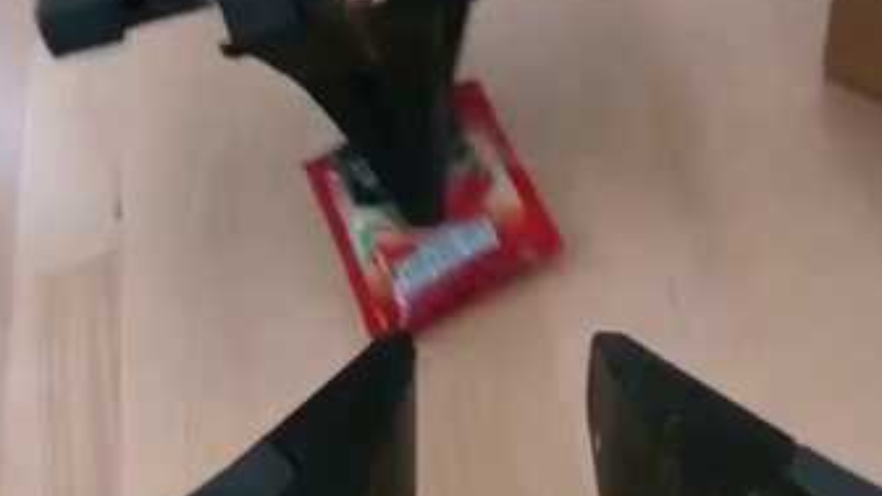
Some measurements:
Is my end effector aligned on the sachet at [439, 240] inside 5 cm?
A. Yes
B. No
A

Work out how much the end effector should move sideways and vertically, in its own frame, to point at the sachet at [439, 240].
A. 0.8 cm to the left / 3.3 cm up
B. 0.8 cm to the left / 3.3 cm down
B

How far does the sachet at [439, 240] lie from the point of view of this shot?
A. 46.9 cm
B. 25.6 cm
B

